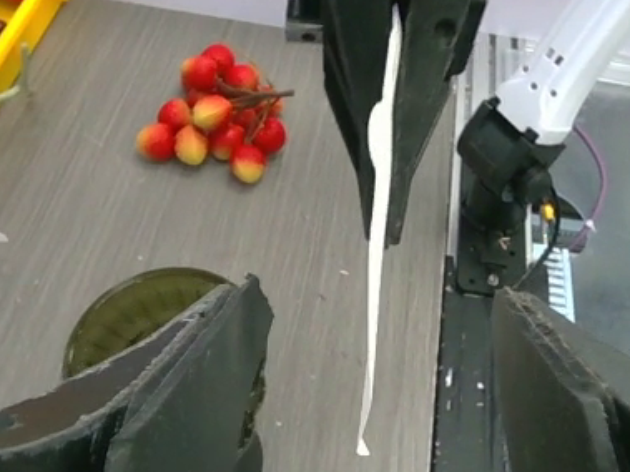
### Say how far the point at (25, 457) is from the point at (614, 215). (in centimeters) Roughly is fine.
72

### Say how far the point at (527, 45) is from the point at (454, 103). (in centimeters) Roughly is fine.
17

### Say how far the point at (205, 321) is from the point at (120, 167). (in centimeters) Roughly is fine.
62

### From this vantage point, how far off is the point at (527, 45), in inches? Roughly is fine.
33

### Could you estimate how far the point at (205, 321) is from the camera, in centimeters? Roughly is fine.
12

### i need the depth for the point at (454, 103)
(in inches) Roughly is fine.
31

